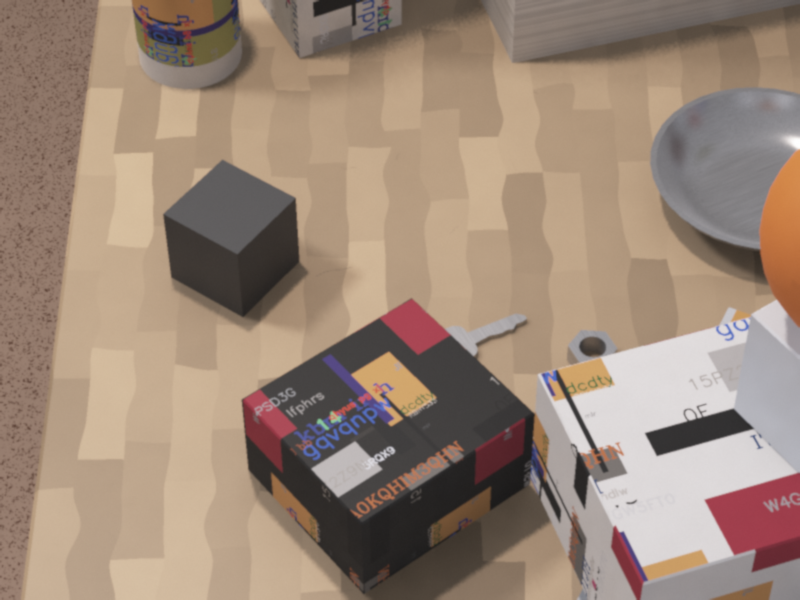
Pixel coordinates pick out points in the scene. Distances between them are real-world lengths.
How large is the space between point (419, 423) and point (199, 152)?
9.49 inches

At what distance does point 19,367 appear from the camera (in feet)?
6.161

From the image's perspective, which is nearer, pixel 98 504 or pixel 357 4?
pixel 98 504

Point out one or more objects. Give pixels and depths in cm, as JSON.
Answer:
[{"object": "box", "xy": [388, 443], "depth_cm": 85.7}]

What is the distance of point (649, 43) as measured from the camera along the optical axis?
1.093m

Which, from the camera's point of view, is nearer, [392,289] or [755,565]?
[755,565]

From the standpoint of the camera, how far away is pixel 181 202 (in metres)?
0.958

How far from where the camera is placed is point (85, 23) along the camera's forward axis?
2.185 meters

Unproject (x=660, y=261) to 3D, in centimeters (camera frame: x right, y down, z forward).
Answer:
(12.3, -1.8, 99.1)

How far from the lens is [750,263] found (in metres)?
0.990

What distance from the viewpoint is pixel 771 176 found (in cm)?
102.2

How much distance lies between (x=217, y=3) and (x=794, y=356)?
0.424 meters

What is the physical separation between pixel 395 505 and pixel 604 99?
0.310m

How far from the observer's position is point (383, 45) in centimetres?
109.3

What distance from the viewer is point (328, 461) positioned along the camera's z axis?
0.851 meters

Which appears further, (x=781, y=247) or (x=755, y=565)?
(x=755, y=565)

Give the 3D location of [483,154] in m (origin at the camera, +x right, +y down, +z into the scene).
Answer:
(0.041, -0.072, 1.039)

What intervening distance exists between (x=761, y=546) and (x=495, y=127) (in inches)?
14.63
